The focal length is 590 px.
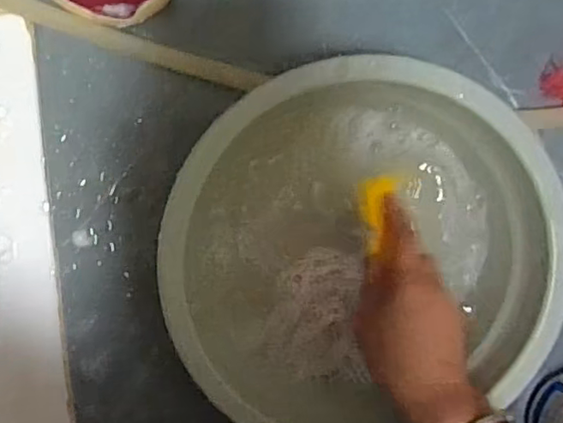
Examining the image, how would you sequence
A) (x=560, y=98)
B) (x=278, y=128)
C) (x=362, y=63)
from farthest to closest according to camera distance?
1. (x=560, y=98)
2. (x=278, y=128)
3. (x=362, y=63)

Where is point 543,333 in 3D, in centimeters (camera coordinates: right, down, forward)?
(17.7, 8.4, 44.5)

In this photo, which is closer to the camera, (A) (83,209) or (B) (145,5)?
(B) (145,5)

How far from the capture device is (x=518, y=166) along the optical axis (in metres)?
0.43

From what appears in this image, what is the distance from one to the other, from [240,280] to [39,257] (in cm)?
17.5

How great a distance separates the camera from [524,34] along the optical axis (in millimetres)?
525

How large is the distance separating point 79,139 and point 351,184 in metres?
0.22

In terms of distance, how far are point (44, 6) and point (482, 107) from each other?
1.111ft

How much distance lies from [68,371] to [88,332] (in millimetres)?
42

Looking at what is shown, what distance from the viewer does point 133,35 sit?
460 millimetres

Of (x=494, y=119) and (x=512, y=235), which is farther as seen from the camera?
(x=512, y=235)

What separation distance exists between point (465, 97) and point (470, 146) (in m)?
0.05

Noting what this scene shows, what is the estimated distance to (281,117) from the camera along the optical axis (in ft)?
1.51

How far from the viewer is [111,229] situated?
48.0 cm

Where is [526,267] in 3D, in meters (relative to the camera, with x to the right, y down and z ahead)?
(0.171, 0.039, 0.458)

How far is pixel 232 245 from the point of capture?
1.488 feet

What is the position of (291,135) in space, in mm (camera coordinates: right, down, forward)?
(5, -60, 465)

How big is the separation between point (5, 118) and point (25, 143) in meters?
0.03

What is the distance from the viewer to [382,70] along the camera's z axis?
0.41m

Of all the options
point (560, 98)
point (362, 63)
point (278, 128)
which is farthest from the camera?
point (560, 98)

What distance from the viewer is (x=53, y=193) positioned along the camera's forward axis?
1.542ft

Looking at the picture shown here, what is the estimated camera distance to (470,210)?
1.616 ft

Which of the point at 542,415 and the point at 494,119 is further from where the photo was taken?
the point at 542,415
